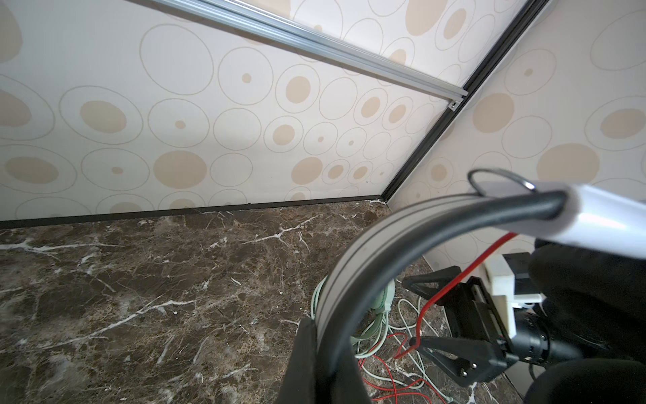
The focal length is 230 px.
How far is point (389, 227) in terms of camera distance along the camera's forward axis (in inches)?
2.94

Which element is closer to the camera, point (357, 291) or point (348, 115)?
point (357, 291)

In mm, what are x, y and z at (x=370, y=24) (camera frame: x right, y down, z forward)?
(101, -331, 452)

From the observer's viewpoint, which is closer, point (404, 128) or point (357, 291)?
point (357, 291)

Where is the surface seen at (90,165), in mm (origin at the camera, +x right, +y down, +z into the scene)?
(-435, -65, 427)

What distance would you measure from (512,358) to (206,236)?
56.8 cm

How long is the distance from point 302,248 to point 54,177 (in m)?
0.513

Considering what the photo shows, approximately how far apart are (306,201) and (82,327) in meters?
0.553

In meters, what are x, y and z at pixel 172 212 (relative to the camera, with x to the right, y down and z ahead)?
(-0.357, 0.026, 0.547)

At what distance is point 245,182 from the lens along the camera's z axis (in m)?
0.626

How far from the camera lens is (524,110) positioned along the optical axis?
609 mm

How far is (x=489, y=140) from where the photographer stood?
2.229 ft

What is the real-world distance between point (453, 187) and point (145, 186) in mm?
885

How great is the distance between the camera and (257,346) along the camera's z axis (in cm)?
43.9

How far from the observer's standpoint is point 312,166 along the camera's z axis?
0.696 m

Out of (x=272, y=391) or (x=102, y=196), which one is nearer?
(x=272, y=391)

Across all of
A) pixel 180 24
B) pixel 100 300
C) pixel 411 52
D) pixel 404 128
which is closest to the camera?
pixel 180 24

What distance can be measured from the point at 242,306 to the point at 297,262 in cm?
16.7

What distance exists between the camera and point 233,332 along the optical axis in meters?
0.439

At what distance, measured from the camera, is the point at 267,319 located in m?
0.476

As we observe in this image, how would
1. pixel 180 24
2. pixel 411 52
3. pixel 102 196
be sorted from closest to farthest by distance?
pixel 180 24
pixel 102 196
pixel 411 52

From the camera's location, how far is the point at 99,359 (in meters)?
0.348

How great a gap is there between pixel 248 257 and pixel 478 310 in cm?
45.8
